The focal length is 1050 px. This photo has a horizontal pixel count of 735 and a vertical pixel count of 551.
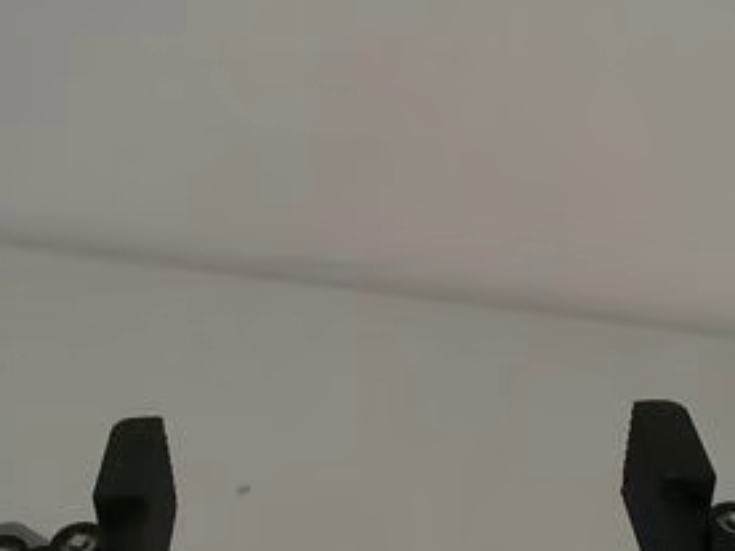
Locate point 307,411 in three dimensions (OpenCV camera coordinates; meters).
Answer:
(-0.024, 0.055, 0.419)

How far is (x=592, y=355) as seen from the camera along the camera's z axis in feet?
1.505

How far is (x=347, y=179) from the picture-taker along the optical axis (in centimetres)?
47.1

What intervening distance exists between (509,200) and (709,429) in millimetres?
127

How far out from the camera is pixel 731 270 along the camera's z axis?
45.1 centimetres

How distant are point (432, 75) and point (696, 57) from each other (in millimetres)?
104

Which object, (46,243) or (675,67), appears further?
(46,243)

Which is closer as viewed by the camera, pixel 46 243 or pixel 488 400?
pixel 488 400

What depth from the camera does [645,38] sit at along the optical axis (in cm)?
40.8

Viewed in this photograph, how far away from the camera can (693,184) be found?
1.424ft

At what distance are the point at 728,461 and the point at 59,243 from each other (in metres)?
0.331

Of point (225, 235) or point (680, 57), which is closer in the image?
point (680, 57)

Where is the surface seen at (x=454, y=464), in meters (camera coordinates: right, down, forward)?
(0.033, 0.072, 0.394)

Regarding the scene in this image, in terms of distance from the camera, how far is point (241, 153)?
476 mm

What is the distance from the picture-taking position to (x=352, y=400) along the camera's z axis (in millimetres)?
427

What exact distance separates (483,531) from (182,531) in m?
0.105

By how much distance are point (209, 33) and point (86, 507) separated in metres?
0.205

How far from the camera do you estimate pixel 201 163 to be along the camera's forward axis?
19.05 inches

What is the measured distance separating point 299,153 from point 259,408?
119mm

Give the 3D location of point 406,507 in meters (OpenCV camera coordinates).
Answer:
(0.014, 0.084, 0.373)

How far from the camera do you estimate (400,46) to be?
433 mm
